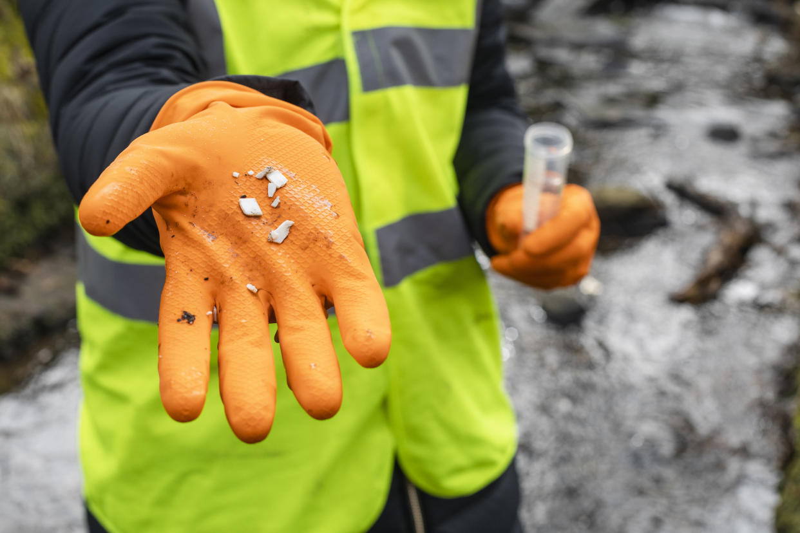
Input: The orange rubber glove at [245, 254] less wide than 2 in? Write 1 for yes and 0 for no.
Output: 0
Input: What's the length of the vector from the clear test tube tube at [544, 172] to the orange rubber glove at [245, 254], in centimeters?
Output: Just about 29.6 cm.
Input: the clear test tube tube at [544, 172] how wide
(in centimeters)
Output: About 3.4 cm, judging by the image.
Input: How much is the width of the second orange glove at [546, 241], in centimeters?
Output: Around 8.8 cm, I'd say.
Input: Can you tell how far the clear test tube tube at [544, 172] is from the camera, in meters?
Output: That's 0.718 m.
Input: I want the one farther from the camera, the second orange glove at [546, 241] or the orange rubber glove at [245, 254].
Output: The second orange glove, I'd say.
